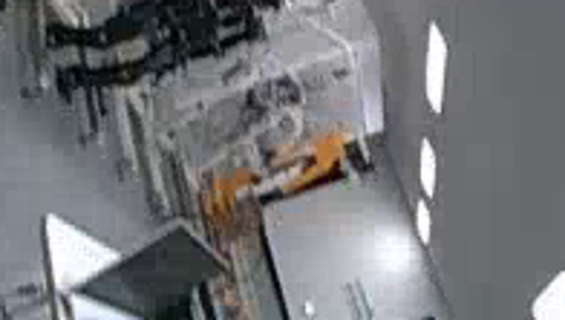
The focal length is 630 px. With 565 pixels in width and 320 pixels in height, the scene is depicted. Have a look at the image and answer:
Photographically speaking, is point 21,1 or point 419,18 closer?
point 21,1

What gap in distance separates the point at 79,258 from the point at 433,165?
6.829 metres

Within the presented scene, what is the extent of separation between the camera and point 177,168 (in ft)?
18.233

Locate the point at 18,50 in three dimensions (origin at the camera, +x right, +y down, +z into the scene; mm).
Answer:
(-1320, -548, 3041)

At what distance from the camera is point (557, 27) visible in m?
3.453

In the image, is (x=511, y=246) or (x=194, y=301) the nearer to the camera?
(x=194, y=301)

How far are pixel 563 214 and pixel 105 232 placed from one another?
2.998 m

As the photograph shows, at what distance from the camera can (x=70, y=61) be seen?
141.08 inches

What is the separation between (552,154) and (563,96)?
0.609 m

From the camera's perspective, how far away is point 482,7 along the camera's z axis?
4426mm

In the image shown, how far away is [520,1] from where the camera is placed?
12.492 ft

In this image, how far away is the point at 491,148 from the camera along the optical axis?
5355 millimetres

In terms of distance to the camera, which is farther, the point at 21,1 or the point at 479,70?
the point at 479,70

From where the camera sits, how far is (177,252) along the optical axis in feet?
3.871

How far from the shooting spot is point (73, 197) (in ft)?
10.504

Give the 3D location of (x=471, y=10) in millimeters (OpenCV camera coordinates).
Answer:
(1405, -1125, 4668)

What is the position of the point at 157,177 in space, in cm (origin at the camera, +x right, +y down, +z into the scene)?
(-94.9, 12.6, 469.7)

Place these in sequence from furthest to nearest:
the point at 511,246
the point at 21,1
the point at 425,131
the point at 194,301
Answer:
the point at 425,131
the point at 511,246
the point at 21,1
the point at 194,301

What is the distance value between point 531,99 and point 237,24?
2.078 metres

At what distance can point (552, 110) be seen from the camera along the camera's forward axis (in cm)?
393.2

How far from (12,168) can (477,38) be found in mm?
3543

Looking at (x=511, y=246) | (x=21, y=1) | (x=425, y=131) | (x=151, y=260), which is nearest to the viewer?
(x=151, y=260)

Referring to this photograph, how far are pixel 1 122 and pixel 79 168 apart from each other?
0.763m
